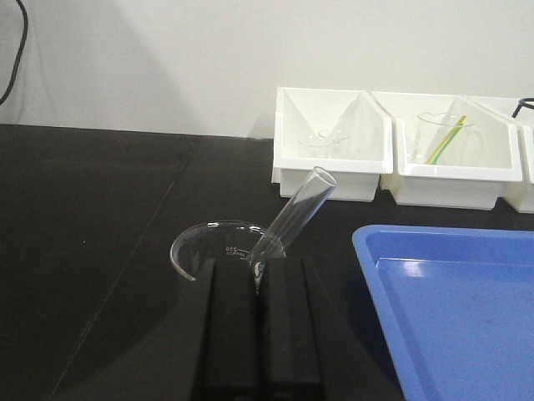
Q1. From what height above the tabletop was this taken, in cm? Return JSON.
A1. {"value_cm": 25.0}

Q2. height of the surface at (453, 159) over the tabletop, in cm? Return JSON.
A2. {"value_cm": 4.1}

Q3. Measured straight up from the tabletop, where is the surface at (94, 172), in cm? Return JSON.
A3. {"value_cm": 0.0}

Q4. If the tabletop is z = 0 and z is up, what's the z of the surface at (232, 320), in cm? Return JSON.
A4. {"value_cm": 18.8}

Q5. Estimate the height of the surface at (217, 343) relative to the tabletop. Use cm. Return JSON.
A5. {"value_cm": 18.7}

